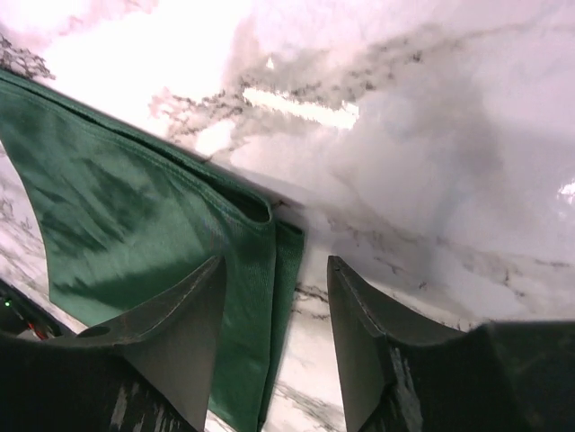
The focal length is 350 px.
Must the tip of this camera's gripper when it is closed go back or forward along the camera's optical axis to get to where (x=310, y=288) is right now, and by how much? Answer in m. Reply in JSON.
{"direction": "forward", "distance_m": 0.021}

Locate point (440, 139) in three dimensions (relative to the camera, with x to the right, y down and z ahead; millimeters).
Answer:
(45, -23, 104)

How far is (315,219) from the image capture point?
5.73 inches

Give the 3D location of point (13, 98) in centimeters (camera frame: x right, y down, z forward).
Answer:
(-17.0, -7.3, 21.5)

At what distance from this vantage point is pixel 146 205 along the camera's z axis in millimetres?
205

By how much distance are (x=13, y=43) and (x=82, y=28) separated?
0.226 feet

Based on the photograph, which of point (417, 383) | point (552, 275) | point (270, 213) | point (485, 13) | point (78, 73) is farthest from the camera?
point (78, 73)

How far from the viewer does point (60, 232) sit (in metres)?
0.294

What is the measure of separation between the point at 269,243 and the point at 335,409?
12.8 centimetres

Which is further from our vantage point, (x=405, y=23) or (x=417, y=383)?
(x=405, y=23)

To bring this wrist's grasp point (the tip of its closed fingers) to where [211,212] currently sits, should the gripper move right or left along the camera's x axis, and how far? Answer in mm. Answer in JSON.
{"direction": "left", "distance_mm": 33}

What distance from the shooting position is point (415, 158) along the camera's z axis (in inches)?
4.36

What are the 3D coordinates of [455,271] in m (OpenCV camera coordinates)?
(0.059, 0.019, 0.124)

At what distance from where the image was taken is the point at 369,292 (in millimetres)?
102

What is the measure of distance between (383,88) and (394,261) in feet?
0.212

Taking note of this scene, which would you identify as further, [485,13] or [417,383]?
[485,13]

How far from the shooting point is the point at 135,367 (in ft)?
0.205

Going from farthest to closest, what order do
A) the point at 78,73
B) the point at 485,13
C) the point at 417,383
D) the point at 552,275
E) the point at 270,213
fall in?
the point at 78,73 > the point at 270,213 > the point at 552,275 > the point at 485,13 > the point at 417,383

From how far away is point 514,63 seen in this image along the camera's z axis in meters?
0.086

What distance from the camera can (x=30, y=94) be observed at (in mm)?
204

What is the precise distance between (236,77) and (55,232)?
0.256 meters

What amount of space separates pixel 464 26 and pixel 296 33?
0.048 m

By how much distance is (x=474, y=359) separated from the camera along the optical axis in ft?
0.120

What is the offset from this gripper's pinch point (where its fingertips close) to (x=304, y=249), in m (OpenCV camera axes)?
(0.012, -0.005, 0.009)

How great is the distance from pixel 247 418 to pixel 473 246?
0.242 m

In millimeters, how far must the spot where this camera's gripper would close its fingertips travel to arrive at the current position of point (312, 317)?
48

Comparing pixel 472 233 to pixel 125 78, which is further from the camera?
pixel 125 78
